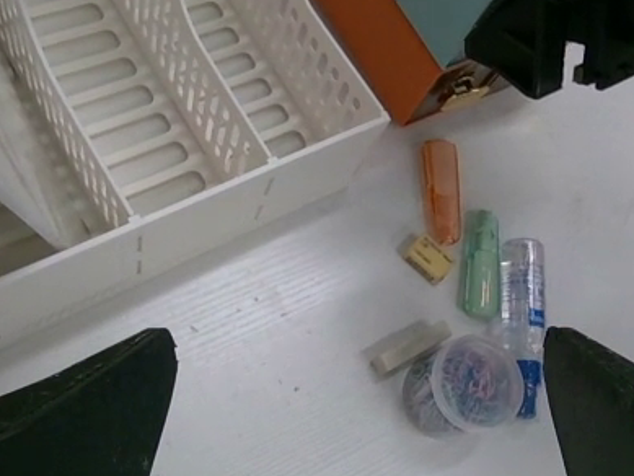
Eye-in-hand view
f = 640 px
**Tell me the sideways offset of the green marker near (481, 261) relative to the end effector.**
right: 8.1 centimetres

**how much further does the gripper need to advance to be level with the orange marker near (442, 188)**
26.7 centimetres

**Quick one: depth of the green marker near (481, 261)?**
46.7 centimetres

**Does the orange marker near (442, 188) lie on the left-hand or right-hand side of the gripper?**
right

